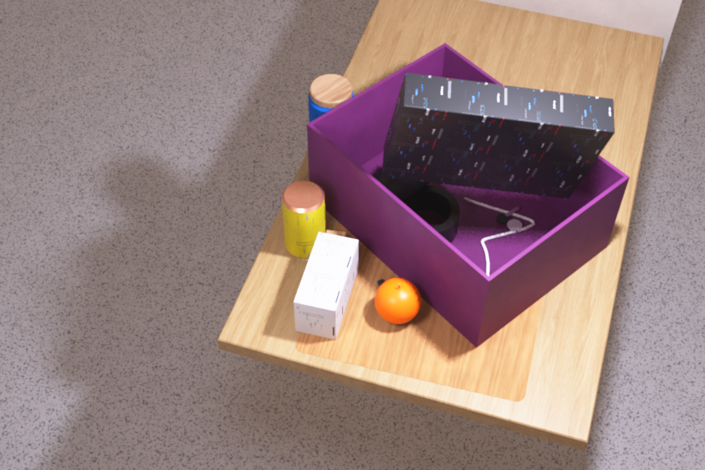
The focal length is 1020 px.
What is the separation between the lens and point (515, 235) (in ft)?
5.497

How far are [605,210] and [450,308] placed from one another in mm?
280

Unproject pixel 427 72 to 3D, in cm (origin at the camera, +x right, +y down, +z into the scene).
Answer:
(12.6, -27.6, 172.9)

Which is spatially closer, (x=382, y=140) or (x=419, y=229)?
(x=419, y=229)

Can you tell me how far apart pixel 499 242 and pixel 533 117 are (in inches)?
13.09

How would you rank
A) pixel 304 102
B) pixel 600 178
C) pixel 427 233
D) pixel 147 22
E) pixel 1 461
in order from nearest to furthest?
pixel 427 233 → pixel 600 178 → pixel 1 461 → pixel 304 102 → pixel 147 22

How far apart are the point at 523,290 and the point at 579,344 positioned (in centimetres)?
12.4

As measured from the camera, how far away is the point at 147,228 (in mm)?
2473

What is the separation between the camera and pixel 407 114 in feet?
4.534

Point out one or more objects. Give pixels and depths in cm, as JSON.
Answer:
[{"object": "key", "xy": [504, 217], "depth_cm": 169.1}]

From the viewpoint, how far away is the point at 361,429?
2.134 meters

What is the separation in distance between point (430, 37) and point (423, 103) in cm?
65.7

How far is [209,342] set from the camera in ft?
7.439

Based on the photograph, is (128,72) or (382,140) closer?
(382,140)

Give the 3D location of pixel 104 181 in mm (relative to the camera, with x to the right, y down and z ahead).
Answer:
(-624, -136, 2568)

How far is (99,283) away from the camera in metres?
2.368

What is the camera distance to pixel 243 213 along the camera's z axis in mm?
2504

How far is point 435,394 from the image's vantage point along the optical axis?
149.1 centimetres
